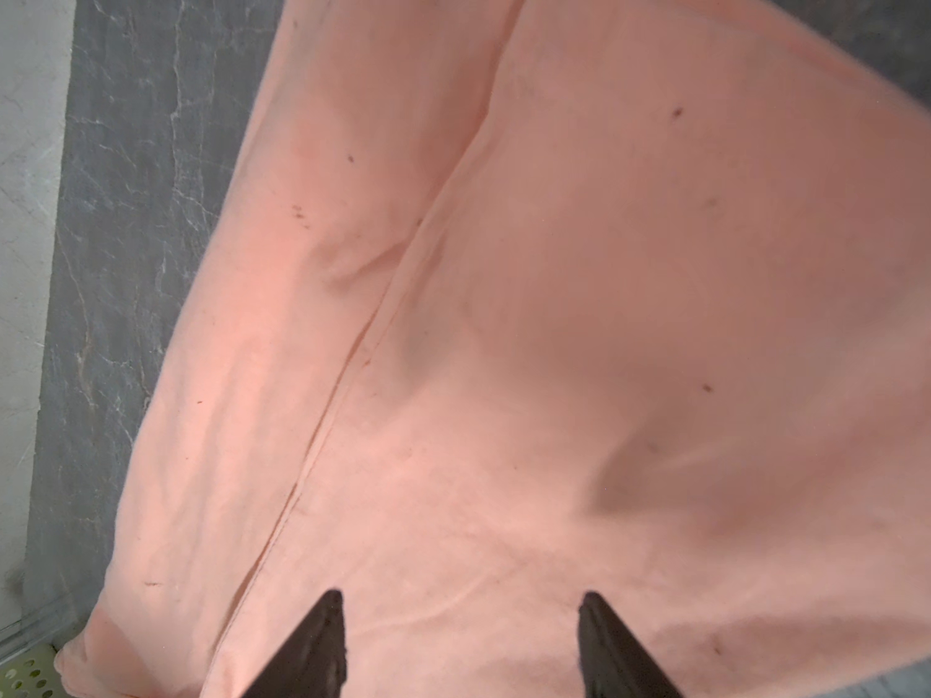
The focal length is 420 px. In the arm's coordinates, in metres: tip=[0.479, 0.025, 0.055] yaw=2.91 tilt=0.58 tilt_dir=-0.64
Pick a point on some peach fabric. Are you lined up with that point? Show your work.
Peach fabric: at (631, 318)
Going straight down, the gripper lands at: (524, 518)
Error right in the image ~ 0.025 m
Error up in the image ~ 0.059 m
Image right, in the arm's axes = (cos(yaw), sin(yaw)) = (cos(2.91), sin(2.91)) = (-0.973, 0.230)
Image up, in the arm's axes = (-sin(yaw), cos(yaw)) = (-0.230, -0.973)
Move = error right * image right + error up * image up = 0.025 * (-0.973, 0.230) + 0.059 * (-0.230, -0.973) = (-0.038, -0.052) m
Goal = tip + move = (0.479, 0.025) + (-0.038, -0.052) = (0.441, -0.027) m
Length of the move = sqrt((-0.038)**2 + (-0.052)**2) = 0.064 m
Lined up (within 0.02 m)? 0.064 >= 0.02, so no
